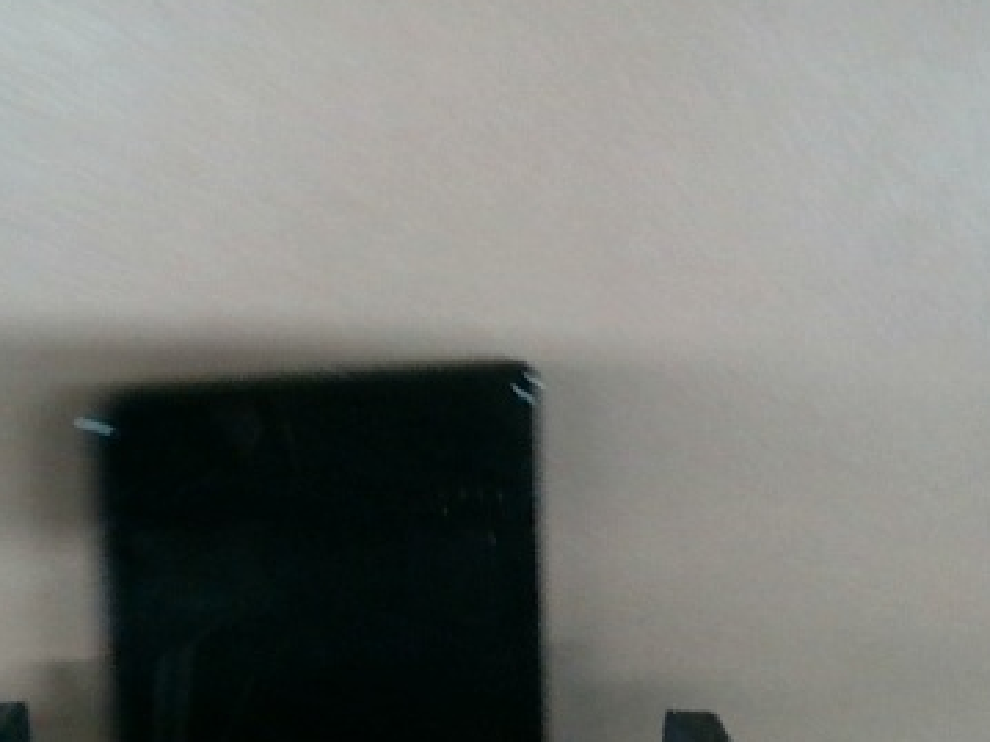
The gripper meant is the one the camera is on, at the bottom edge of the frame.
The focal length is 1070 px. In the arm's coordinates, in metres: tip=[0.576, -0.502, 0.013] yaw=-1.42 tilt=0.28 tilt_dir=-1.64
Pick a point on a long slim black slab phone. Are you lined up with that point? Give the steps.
Long slim black slab phone: at (326, 663)
Where the gripper would land: (345, 724)
Error right in the image ≈ -0.002 m
Error up in the image ≈ 0.010 m
Image right, in the arm's axes = (cos(yaw), sin(yaw)) = (cos(-1.42), sin(-1.42)) = (0.150, -0.989)
Image up, in the arm's axes = (-sin(yaw), cos(yaw)) = (0.989, 0.150)
Move = error right * image right + error up * image up = -0.002 * (0.150, -0.989) + 0.010 * (0.989, 0.150) = (0.010, 0.003) m
Target = tip + move = (0.576, -0.502) + (0.010, 0.003) = (0.586, -0.499) m
Length of the move = sqrt(0.010^2 + 0.003^2) = 0.010 m
Lined up (within 0.02 m)? 0.010 < 0.02, so yes
